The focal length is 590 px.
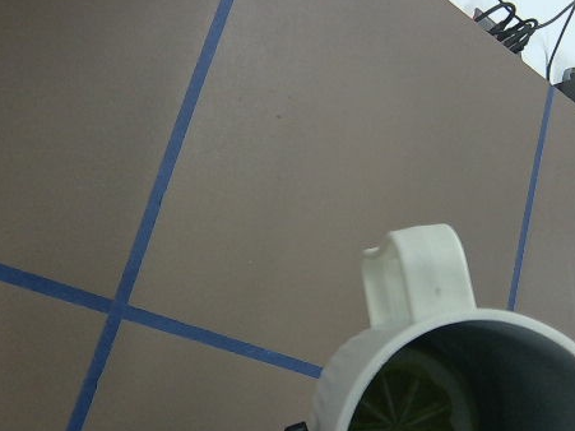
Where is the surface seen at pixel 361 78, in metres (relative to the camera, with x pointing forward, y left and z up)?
(0.539, -0.067, 0.125)

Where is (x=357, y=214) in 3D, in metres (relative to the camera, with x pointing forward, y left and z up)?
(0.522, -0.062, 0.001)

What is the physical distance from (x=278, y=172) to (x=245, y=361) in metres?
0.151

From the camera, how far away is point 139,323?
410mm

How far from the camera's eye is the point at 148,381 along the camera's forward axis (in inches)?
16.12

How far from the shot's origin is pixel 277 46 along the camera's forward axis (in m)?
0.493

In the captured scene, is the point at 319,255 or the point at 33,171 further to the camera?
the point at 319,255

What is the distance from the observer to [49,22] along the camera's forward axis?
398 millimetres

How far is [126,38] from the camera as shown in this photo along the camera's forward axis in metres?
0.425

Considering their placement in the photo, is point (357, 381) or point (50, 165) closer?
point (357, 381)

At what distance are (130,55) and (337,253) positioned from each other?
0.228 metres

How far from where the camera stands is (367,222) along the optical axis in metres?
0.528

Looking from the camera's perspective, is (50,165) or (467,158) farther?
(467,158)

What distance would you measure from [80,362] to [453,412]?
261 mm

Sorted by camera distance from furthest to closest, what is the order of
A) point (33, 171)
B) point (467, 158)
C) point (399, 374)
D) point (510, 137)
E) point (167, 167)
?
1. point (510, 137)
2. point (467, 158)
3. point (167, 167)
4. point (33, 171)
5. point (399, 374)

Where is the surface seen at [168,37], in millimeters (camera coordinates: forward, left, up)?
(442, 88, 132)

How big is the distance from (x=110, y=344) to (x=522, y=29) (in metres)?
0.631

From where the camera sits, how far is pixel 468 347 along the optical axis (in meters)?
0.201

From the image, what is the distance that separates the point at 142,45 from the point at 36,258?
0.168 metres

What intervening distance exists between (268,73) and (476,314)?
0.357 m

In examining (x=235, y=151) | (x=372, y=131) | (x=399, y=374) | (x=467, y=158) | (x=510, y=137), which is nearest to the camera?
(x=399, y=374)

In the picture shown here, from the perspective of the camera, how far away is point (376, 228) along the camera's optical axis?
53.2 cm

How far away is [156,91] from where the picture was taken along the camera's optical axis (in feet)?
1.420
